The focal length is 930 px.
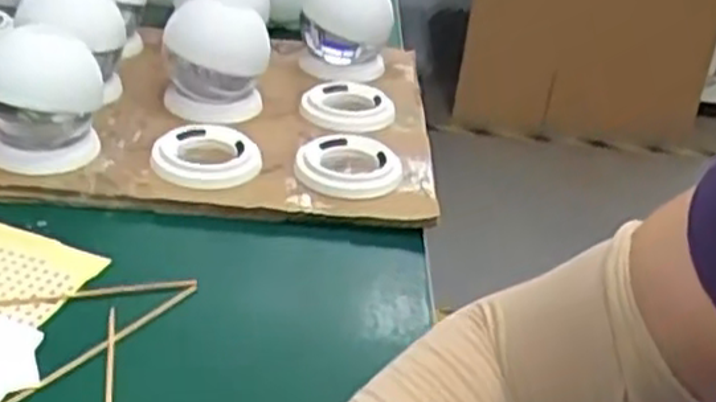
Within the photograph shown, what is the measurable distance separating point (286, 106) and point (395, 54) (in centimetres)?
15.7

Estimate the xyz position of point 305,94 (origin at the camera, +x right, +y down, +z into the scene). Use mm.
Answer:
(-42, -84, 734)

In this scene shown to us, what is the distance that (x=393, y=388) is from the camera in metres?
0.373

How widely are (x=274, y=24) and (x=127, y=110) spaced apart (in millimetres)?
260

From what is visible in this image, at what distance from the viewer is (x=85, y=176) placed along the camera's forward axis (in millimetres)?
597

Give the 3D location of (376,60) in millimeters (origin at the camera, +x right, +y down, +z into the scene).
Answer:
(16, -125, 825)

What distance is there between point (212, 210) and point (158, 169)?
0.164 feet

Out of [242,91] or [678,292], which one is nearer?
[678,292]

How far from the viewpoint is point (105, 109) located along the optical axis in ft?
2.283

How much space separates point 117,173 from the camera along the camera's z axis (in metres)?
0.609

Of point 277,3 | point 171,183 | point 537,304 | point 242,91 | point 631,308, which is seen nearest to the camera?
point 631,308

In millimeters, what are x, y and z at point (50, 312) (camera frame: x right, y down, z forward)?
(-164, 59, 488)

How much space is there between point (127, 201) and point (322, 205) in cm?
12.6

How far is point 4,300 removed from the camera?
488mm

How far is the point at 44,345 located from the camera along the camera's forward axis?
17.96 inches

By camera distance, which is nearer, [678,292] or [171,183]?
[678,292]

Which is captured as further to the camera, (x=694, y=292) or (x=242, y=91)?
(x=242, y=91)

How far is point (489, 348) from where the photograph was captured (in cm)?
37.2

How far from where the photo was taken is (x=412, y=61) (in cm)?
85.9

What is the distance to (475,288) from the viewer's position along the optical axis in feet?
9.345

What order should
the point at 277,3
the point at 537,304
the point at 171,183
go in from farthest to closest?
the point at 277,3 > the point at 171,183 > the point at 537,304

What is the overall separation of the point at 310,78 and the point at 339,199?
0.206m

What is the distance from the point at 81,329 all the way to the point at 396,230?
0.214 meters
